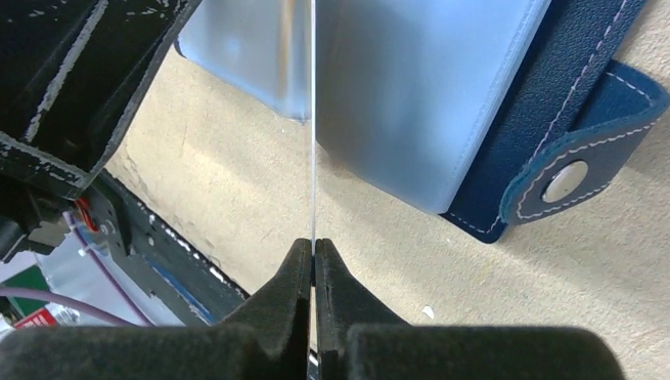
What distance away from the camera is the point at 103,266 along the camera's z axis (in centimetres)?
47.9

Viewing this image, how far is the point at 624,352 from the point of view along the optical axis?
0.134m

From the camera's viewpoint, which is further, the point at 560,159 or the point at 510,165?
the point at 510,165

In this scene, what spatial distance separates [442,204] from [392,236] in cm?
4.6

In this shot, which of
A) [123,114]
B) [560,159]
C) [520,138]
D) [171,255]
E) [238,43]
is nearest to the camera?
[560,159]

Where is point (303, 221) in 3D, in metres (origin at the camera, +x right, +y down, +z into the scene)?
(-0.015, 0.015, 0.211)

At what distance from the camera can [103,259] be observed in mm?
469

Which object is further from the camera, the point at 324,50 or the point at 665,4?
the point at 324,50

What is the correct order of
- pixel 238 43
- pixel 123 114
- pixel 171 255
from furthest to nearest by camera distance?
pixel 171 255, pixel 238 43, pixel 123 114

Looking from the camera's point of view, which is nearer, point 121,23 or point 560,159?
point 560,159

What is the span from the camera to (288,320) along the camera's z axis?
0.079 meters

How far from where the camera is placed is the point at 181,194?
0.283 m

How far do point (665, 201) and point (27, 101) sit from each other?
0.549 feet

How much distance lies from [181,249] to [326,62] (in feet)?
0.747

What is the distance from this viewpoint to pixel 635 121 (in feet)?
0.287

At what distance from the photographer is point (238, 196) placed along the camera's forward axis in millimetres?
238

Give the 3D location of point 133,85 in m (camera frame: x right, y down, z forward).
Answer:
(-0.064, -0.033, 0.138)

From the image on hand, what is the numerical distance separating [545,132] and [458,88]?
24mm

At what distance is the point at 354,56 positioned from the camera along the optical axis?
129 millimetres

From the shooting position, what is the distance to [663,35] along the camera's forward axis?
9.5 cm

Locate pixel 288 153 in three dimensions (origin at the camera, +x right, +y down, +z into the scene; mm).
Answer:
(-20, -16, 194)

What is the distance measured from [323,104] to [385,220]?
5.5 cm

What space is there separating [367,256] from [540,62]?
110mm
